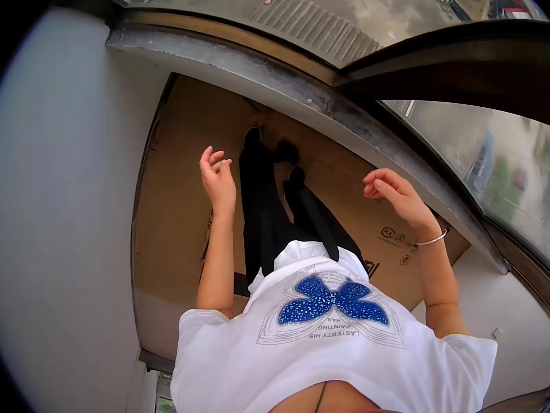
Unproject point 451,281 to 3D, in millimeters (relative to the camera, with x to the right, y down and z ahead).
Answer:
(330, 137, 277)

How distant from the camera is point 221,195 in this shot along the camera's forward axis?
0.387m

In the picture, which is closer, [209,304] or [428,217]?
[428,217]

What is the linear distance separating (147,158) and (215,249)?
1.120 metres

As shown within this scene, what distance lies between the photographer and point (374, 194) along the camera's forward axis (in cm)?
38.7

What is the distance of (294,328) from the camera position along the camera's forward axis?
227mm

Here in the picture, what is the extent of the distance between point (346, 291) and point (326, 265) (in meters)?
0.100

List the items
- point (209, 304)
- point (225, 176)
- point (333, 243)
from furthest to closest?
point (333, 243) > point (225, 176) > point (209, 304)

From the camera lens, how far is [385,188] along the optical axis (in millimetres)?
324

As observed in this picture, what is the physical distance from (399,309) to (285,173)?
1108mm

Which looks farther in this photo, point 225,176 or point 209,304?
point 225,176

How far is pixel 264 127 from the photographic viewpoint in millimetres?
1157

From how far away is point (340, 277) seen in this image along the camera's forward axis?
348 mm

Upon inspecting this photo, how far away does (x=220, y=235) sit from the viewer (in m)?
0.384

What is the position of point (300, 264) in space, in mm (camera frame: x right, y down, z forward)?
(50, 116, 411)

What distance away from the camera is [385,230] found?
152.9cm

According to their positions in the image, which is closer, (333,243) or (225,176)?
(225,176)

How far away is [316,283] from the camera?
1.052 feet

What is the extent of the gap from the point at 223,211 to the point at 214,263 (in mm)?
97

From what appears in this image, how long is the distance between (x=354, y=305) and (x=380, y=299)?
4.8cm

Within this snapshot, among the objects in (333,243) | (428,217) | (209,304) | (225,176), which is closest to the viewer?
(428,217)

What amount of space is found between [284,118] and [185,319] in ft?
3.582

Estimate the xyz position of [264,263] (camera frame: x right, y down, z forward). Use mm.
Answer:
(-24, 129, 472)
